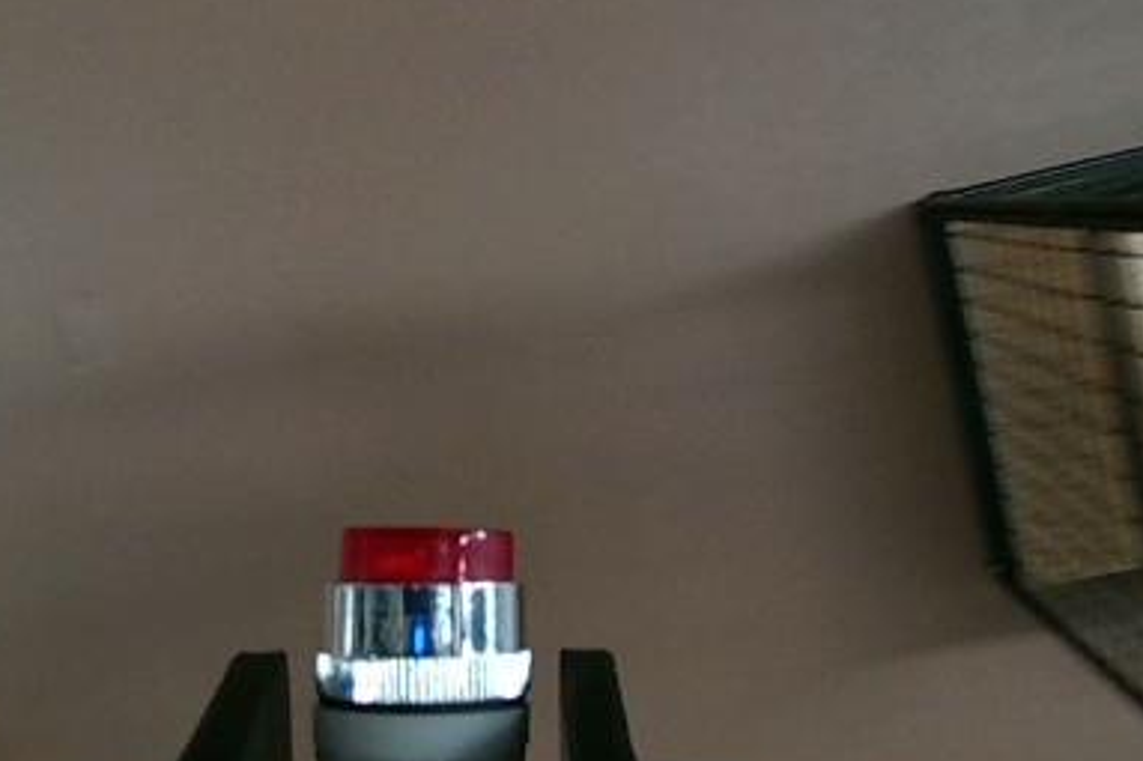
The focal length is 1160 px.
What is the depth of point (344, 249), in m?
0.477
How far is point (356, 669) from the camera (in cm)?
14.7
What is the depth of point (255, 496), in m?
0.488
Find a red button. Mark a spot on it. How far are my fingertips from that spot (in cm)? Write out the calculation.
Where the fingertips would meet: pixel (423, 715), depth ~ 16.4 cm
Red button: pixel (377, 556), depth ~ 15.2 cm
Ahead = object depth - fingertip depth = 15.2 - 16.4 = -1.2 cm
Right of the fingertips ~ -0.5 cm
Down from the fingertips ~ -2.6 cm
Total distance = sqrt(ahead**2 + right**2 + down**2) = sqrt((-1.2)**2 + (-0.5)**2 + (-2.6)**2) = 2.9 cm
